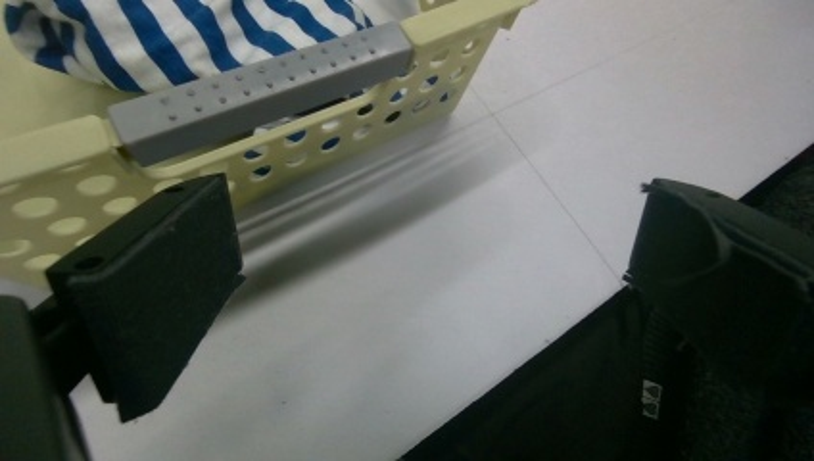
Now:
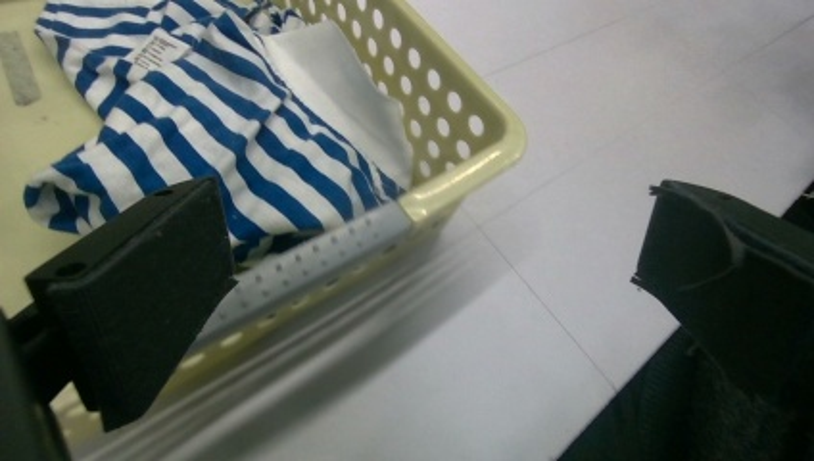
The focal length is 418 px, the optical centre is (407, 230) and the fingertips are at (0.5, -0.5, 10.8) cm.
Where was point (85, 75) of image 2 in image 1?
out of view
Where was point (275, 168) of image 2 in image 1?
[275, 17]
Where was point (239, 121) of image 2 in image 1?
out of view
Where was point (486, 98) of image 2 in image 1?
out of view
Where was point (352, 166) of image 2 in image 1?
[358, 23]
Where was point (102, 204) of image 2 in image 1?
[87, 32]
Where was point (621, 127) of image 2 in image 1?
[660, 27]
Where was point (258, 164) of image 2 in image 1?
[256, 12]
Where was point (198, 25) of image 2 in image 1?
out of view
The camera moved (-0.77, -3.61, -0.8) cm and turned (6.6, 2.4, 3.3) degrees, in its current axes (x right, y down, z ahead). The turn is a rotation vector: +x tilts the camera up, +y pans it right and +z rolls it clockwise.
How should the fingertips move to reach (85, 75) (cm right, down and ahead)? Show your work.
In image 1: out of view, so can't triangulate
Depth by eye ~ 22.2 cm
Right of the camera ~ -17.3 cm
Down from the camera ~ -8.3 cm
Offset = (right, down, depth) - fingertips = (-17.3, -8.3, 22.2) - (0.5, -0.5, 10.8) = (-17.8, -7.8, 11.4) cm
If I closed now, would that point be between the fingertips? no
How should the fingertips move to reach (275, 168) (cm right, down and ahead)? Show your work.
In image 1: (275, 17)
Lens distortion: small
Corrected for the turn = (275, 17) rotated by (-6.6, -2.4, -3.3) degrees = (252, 80)
Shift in y = 80 - 168 = -88 px
Pixels from centre = 80 - 230 = -150 px
Depth = (focal length * move down - pixels from centre * move ahead) / shift = (418 * (-3.61) - (-150) * (-0.8)) / (-88) = (-1508.98 - 120) / (-88) = -1628.98 / (-88) = 18.5 cm
Right of the camera = (x - centre x) * depth / focal length = (275 - 407) * 18.5 / 418 = -5.8 cm
Down from the camera = (y - centre y) * depth / focal length = (168 - 230) * 18.5 / 418 = -2.7 cm
Offset = (right, down, depth) - fingertips = (-5.8, -2.7, 18.5) - (0.5, -0.5, 10.8) = (-6.3, -2.2, 7.7) cm
If I closed now, would that point be between the fingertips? no
